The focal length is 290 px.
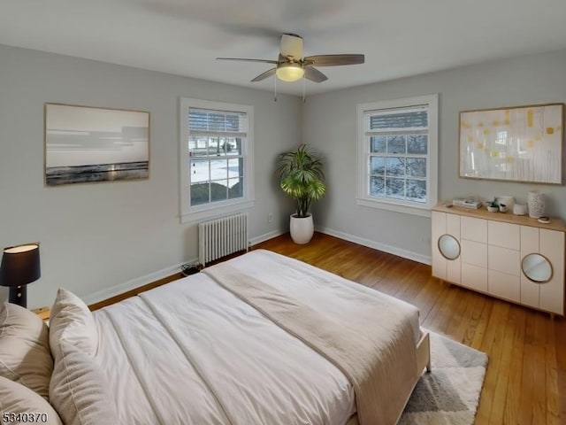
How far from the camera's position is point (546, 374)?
201 centimetres

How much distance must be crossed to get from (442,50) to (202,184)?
10.3ft

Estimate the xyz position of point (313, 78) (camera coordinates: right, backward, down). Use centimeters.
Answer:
(28, -263, -121)

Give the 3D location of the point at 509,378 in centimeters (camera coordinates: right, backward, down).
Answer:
(156, -199, 114)

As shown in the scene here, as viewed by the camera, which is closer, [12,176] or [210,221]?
[12,176]

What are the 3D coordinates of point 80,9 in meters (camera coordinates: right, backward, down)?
(-1.32, -1.90, -1.33)

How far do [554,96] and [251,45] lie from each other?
2.92 m

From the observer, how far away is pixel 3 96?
2410 millimetres

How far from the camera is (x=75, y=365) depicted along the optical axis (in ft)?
3.64

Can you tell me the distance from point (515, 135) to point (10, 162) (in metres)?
4.81

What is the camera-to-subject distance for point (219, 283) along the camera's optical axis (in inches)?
84.4

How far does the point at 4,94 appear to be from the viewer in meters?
2.41

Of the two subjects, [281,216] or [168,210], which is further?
[281,216]

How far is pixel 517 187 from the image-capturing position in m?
3.09

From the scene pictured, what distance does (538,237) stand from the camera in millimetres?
2674

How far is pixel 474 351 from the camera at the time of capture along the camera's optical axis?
2238 mm

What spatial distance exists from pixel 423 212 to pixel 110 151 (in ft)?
12.6

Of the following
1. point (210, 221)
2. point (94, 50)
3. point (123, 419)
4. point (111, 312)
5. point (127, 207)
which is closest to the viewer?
point (123, 419)

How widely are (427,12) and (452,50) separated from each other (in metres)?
0.97

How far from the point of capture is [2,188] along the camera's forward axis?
246 centimetres

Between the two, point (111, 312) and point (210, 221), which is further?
point (210, 221)

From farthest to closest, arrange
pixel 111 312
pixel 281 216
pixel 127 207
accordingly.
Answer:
pixel 281 216 > pixel 127 207 > pixel 111 312

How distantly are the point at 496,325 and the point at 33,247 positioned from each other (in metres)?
3.92
